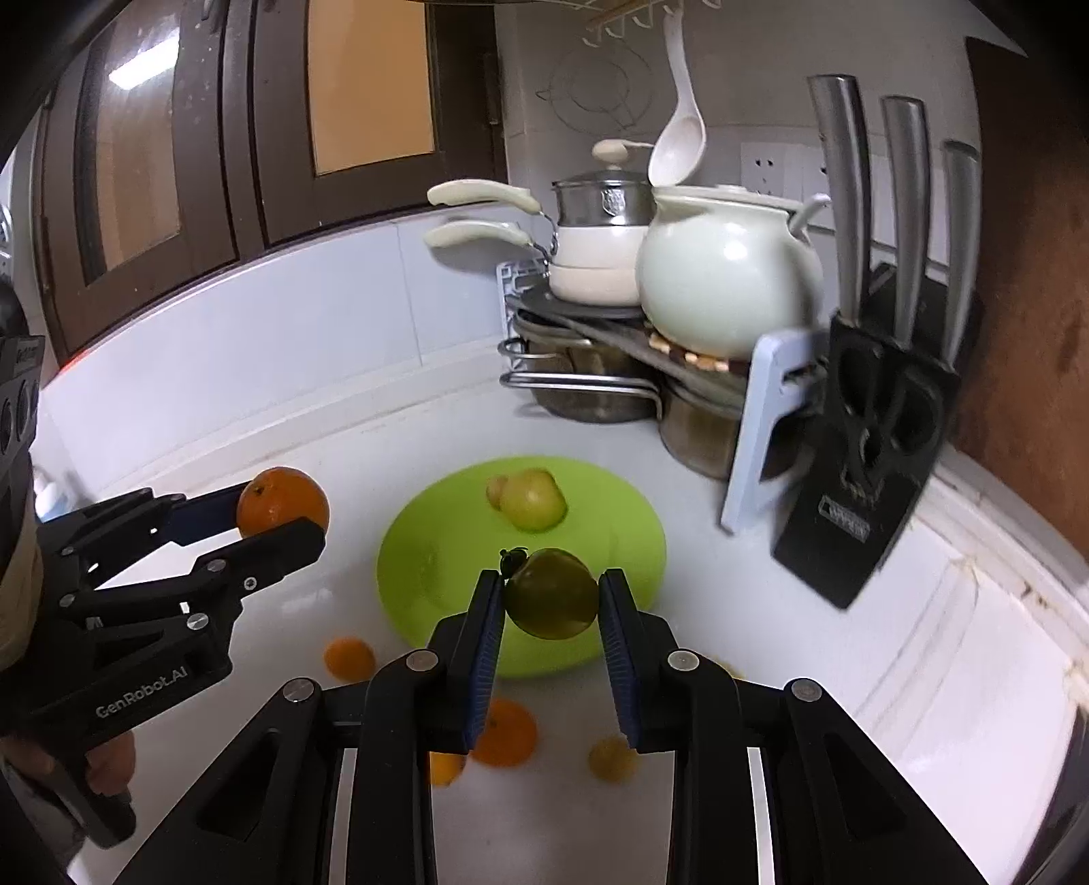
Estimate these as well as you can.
Q: If the olive-green fruit @ (x=550, y=597) were used as a stand-in for the size of the yellow fruit @ (x=531, y=499), would that overestimate or underestimate the size of the yellow fruit @ (x=531, y=499)?
A: Underestimate
Q: A helper must lay a rope straight from the camera to one object. Which requires the shortest rope, the olive-green fruit @ (x=550, y=597) or the yellow fruit @ (x=531, y=499)?
A: The olive-green fruit
Q: Is the arm less likely to bump nearby things while moving the yellow fruit @ (x=531, y=499) than while moving the olive-green fruit @ (x=550, y=597)?
A: No
